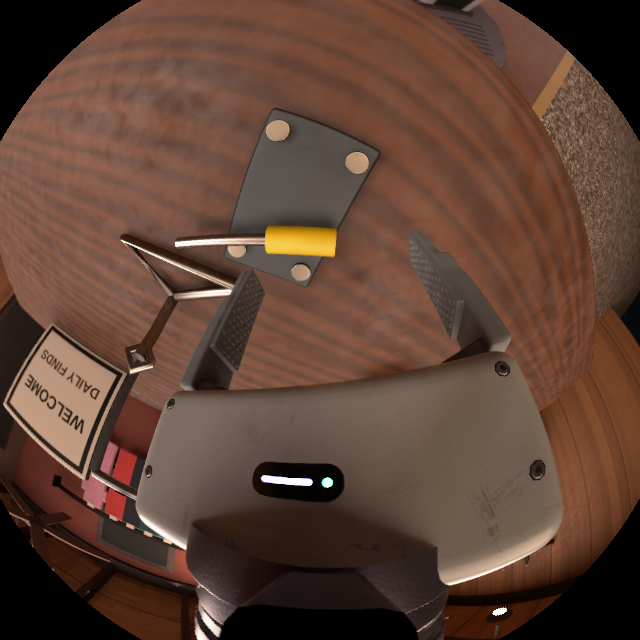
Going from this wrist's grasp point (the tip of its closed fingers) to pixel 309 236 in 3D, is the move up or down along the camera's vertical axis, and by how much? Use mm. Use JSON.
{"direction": "up", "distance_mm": 33}

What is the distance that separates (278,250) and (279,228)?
0.76 inches

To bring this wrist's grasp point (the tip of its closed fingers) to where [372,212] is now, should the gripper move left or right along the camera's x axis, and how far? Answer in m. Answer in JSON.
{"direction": "right", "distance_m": 0.042}

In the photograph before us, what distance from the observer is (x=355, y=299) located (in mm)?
256

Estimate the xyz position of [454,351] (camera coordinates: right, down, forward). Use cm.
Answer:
(22.3, 5.2, 31.7)

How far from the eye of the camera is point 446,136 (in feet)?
0.409

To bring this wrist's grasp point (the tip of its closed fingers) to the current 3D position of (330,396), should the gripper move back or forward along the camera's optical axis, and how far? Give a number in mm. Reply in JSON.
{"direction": "back", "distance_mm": 94}

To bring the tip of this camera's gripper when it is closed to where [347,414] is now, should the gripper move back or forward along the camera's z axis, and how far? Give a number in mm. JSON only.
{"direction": "back", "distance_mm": 99}

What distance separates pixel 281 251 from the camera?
18.4 cm

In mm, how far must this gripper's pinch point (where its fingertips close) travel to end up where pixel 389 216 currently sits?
97

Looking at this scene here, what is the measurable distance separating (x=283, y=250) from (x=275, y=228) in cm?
2.1

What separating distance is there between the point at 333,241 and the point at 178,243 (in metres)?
0.154

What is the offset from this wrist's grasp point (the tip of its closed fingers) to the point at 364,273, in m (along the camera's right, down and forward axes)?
(0.041, -0.013, 0.090)

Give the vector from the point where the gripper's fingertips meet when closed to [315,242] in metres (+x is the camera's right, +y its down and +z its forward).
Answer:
(-0.011, -0.028, 0.035)

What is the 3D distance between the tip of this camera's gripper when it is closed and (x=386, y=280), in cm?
11.6

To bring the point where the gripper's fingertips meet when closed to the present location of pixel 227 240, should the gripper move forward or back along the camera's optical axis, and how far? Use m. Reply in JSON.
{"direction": "forward", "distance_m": 0.040}

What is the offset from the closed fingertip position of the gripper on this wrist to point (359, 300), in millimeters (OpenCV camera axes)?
(40, 14, 116)

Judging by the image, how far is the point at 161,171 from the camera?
148 millimetres

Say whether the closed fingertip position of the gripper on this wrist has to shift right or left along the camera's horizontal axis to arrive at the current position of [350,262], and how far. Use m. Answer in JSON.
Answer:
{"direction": "right", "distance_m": 0.025}

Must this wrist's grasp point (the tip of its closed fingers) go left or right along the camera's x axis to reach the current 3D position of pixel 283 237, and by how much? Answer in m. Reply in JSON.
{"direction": "left", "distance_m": 0.038}
